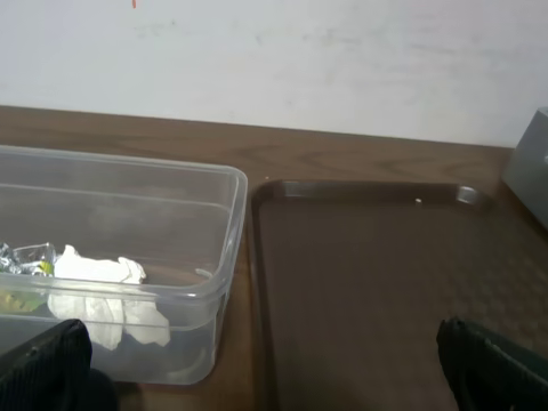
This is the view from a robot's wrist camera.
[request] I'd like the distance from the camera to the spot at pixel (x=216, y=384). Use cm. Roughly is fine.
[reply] 24 cm
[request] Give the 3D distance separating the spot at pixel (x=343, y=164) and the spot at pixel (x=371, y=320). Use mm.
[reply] 264 mm
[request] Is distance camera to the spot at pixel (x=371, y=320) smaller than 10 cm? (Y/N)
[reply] N
